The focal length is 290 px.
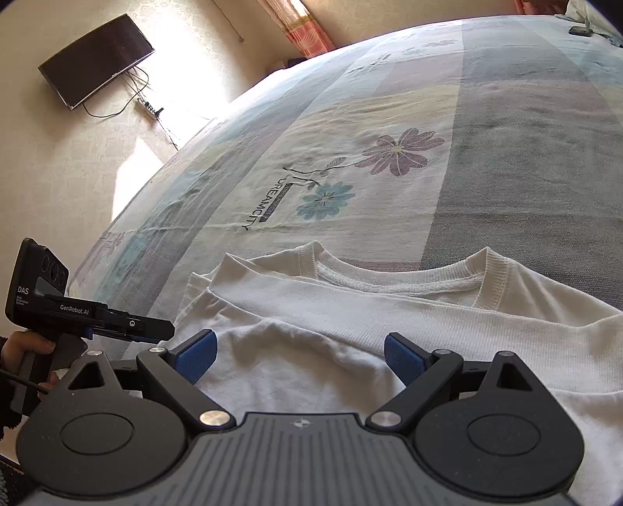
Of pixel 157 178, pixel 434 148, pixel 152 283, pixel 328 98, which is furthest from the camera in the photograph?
pixel 157 178

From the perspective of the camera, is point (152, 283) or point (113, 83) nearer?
point (152, 283)

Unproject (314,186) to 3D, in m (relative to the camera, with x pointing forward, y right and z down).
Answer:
(0.357, 0.017, -0.102)

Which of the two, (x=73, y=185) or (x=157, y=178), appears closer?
(x=157, y=178)

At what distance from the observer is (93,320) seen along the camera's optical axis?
0.19m

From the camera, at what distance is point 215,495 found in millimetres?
35

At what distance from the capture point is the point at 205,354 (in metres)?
0.12

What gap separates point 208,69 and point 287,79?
1.26m

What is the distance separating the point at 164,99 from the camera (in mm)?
1603

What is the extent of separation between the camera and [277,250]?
312 mm

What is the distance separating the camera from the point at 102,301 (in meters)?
0.53

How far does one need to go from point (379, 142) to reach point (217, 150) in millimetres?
539

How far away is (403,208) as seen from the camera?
254 millimetres

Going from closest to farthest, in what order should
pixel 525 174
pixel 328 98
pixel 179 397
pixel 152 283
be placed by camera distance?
pixel 179 397 < pixel 525 174 < pixel 152 283 < pixel 328 98

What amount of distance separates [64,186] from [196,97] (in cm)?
114.9

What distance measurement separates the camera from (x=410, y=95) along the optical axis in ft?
1.28

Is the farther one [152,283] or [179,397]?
[152,283]

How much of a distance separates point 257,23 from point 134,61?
1.32 m

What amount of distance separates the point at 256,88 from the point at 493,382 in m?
1.67

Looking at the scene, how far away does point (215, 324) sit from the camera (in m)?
0.27

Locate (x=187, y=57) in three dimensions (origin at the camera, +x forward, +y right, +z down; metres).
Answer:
(1.649, -0.864, -1.596)

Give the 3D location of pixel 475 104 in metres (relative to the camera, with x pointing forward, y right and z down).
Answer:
(0.289, 0.232, -0.217)

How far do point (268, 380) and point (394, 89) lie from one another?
51.2cm
